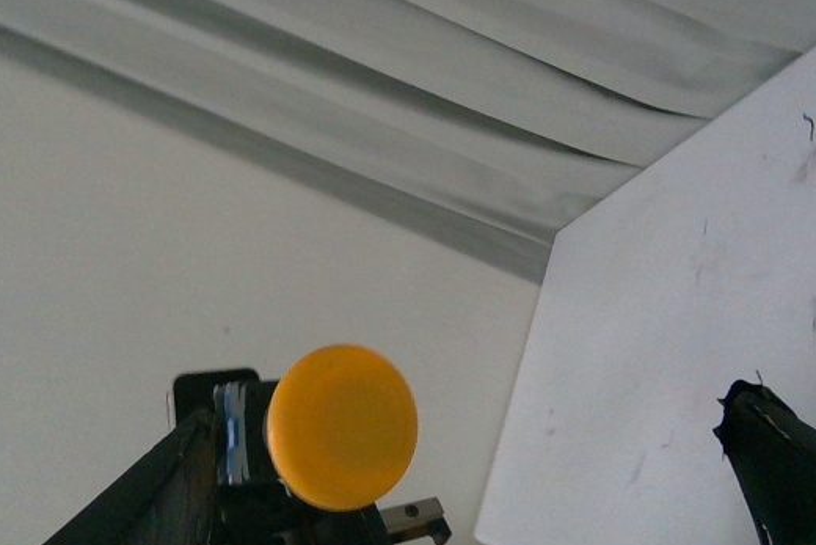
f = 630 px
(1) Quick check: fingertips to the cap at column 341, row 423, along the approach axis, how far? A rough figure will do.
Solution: 32 mm
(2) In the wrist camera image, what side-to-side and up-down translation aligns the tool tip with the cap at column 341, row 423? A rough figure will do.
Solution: 20 mm left / 32 mm down
